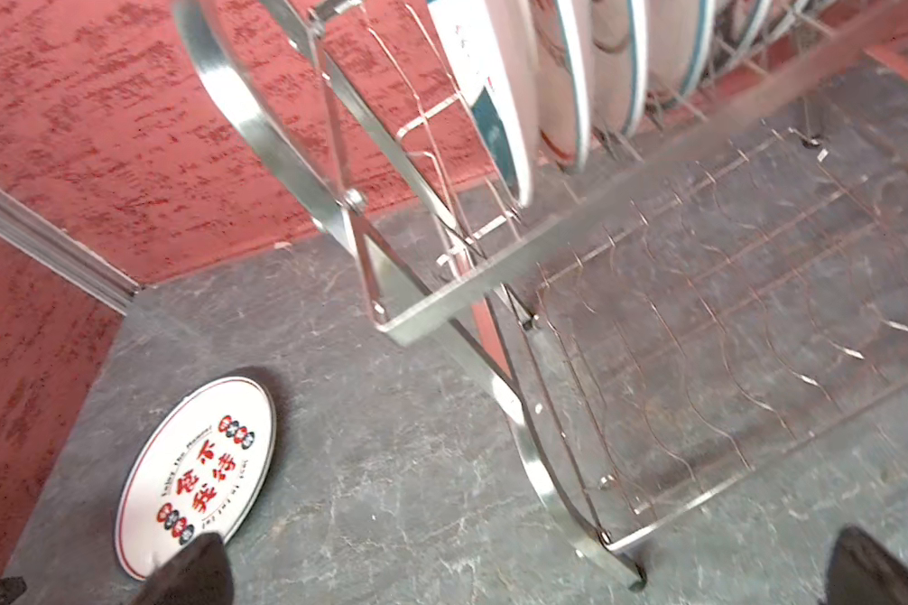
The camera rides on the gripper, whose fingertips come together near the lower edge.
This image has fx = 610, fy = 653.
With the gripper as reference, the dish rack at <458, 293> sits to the left.
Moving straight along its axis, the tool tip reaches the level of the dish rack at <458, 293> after 10.0 centimeters.
